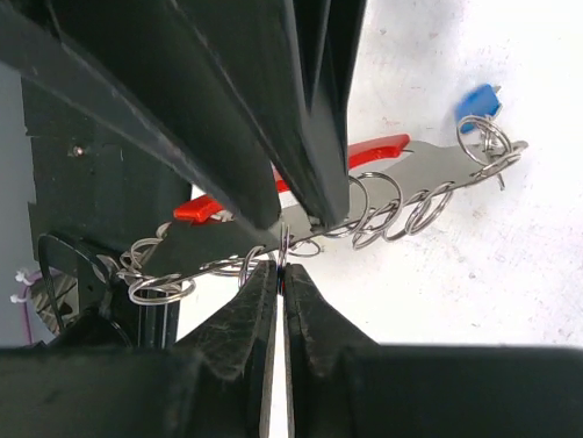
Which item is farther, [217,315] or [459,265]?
[459,265]

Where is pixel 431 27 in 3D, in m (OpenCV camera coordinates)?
(0.076, -0.104, 0.247)

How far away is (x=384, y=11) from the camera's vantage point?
0.252 meters

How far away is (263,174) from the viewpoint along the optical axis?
124 millimetres

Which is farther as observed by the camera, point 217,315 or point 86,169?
point 86,169

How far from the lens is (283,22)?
67 millimetres

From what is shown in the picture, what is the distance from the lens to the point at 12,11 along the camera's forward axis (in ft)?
0.213

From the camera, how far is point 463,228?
288 millimetres

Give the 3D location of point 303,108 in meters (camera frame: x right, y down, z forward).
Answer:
(0.002, -0.021, 0.085)

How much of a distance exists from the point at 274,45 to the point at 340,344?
2.01 inches

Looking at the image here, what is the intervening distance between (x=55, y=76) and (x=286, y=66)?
40 mm

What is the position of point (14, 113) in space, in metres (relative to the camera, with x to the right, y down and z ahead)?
(-0.229, -0.087, 0.373)

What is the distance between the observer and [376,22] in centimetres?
25.5

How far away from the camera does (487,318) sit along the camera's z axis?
0.308 meters

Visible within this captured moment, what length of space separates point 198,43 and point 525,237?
0.856 ft

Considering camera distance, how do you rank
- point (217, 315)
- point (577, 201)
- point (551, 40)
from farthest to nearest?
point (577, 201) > point (551, 40) > point (217, 315)

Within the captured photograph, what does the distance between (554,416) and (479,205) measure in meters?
0.267

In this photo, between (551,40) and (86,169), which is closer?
(551,40)

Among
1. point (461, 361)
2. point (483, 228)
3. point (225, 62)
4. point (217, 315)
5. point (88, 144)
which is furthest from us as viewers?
point (88, 144)

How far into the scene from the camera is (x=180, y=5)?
2.58 inches

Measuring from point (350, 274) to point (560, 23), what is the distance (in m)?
0.195

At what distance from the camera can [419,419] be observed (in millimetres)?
30

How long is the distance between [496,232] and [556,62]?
102mm
